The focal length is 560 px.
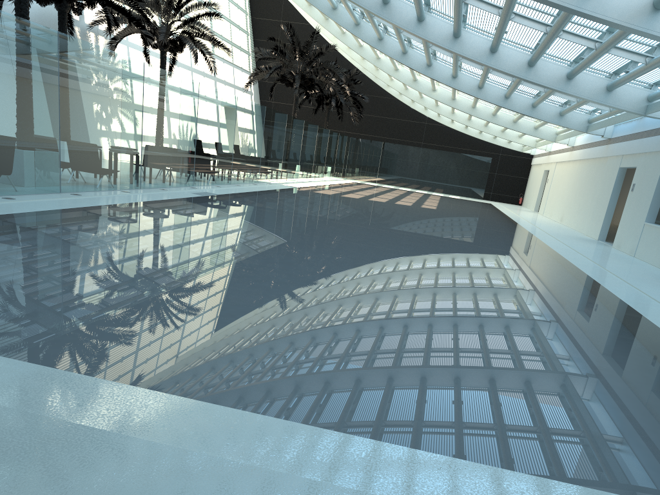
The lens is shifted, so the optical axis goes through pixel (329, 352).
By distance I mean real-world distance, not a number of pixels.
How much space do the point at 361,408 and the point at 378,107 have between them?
125 ft

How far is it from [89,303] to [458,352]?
9.98ft

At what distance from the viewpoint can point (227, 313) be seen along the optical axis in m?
4.81

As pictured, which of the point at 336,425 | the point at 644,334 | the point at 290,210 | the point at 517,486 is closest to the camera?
the point at 517,486

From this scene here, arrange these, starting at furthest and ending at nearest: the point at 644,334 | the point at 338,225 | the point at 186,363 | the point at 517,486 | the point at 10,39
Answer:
the point at 338,225
the point at 10,39
the point at 644,334
the point at 186,363
the point at 517,486

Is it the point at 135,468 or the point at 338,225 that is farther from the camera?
the point at 338,225

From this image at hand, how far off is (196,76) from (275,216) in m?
21.3

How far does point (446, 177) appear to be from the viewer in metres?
36.6

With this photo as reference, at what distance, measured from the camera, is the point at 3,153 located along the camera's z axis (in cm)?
879

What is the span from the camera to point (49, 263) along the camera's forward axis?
18.2ft

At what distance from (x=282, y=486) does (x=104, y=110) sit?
11.0m

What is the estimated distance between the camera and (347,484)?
8.24 ft

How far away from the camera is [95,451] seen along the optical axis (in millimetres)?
2438

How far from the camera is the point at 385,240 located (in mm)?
10840

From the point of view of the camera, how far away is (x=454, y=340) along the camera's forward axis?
5018 mm

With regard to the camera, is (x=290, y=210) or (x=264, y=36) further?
(x=264, y=36)

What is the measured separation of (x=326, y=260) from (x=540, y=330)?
3.23 m

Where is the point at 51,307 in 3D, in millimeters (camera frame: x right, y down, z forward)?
(-2134, -345, 4312)

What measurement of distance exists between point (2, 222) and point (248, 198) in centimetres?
861

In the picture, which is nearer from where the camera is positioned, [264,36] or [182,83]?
[182,83]

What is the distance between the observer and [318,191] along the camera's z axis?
2187 centimetres

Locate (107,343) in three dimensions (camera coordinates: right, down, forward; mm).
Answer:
(-1495, -59, 3773)

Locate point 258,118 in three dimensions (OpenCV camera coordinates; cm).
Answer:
(-249, -811, 1948)
